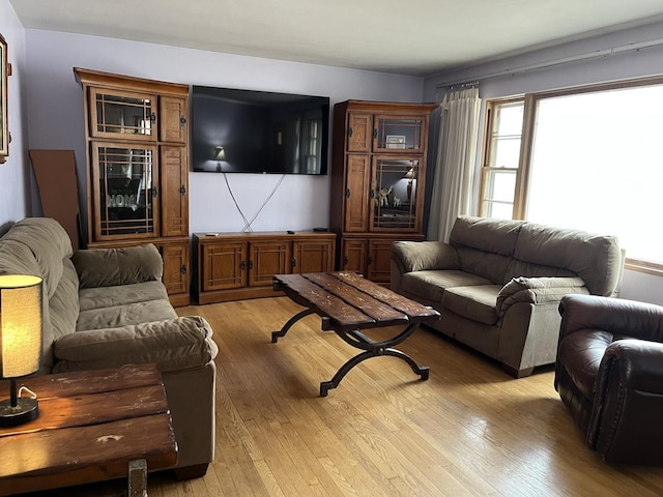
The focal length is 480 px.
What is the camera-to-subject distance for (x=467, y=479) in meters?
2.14

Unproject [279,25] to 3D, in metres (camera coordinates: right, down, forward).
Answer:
(-0.41, -1.76, 3.81)

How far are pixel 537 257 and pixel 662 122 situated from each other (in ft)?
4.30

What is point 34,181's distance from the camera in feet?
13.7

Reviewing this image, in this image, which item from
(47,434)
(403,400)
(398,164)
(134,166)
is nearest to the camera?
(47,434)

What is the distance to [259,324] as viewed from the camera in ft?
13.6

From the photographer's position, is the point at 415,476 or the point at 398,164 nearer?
the point at 415,476

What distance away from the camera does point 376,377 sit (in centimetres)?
319

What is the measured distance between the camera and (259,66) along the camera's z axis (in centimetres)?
503

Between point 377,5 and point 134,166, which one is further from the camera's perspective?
point 134,166

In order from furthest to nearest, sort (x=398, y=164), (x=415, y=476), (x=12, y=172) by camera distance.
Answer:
(x=398, y=164), (x=12, y=172), (x=415, y=476)

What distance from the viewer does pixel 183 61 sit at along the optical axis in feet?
15.4

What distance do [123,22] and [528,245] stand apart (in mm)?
3713

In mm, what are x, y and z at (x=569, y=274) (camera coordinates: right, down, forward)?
(1758, 195, 3570)

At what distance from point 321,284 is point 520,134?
261cm

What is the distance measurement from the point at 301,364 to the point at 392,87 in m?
3.72

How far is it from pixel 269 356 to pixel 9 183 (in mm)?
2124

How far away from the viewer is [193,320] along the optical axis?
206cm

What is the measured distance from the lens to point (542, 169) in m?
4.48

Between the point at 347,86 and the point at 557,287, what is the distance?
10.9ft

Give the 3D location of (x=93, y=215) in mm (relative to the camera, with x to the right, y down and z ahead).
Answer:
(-2000, -275, 4062)

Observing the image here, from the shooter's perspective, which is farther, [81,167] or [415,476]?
[81,167]

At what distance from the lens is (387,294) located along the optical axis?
11.0 feet
